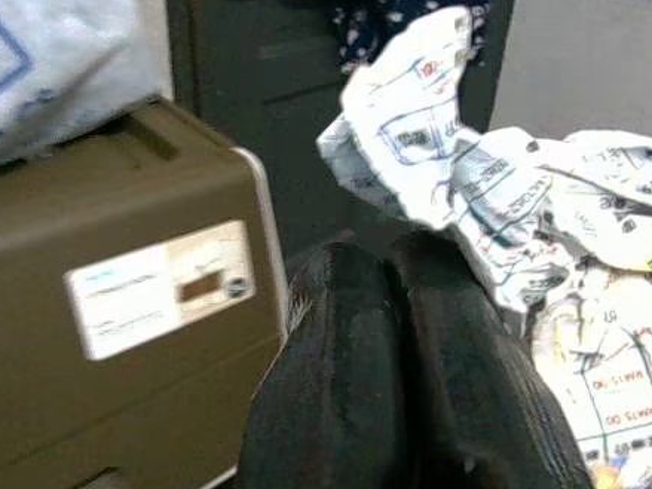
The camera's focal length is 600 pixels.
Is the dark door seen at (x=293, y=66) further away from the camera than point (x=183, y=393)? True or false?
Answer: true
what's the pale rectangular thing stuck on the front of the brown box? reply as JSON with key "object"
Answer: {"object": "label"}
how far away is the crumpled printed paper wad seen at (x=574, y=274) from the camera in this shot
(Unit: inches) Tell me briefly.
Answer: Roughly 4.1in from the viewpoint.
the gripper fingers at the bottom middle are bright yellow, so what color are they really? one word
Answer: Black
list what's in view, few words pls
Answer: brown box, white bag, crumpled printed sheets, black gripper, dark panel, spotted navy fabric
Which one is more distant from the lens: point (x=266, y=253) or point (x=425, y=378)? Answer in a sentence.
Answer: It's point (x=266, y=253).
